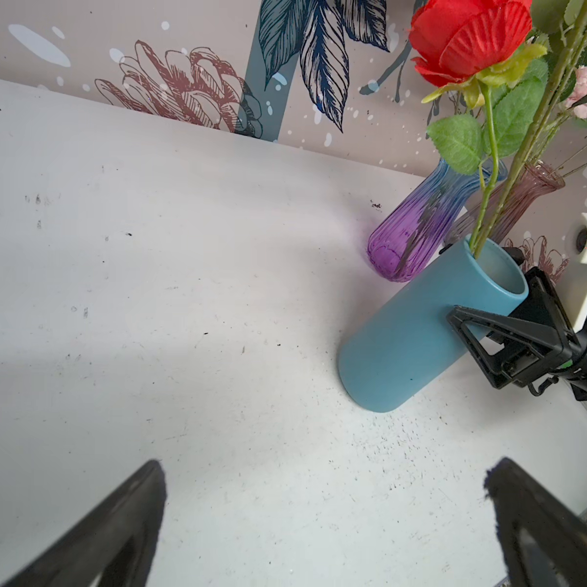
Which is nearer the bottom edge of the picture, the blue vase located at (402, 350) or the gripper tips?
the gripper tips
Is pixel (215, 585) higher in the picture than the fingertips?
no
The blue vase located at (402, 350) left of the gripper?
no
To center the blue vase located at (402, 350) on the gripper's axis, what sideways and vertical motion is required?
3.1 in to the right / 4.5 in down
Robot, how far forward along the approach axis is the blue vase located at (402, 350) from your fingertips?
8.2 in
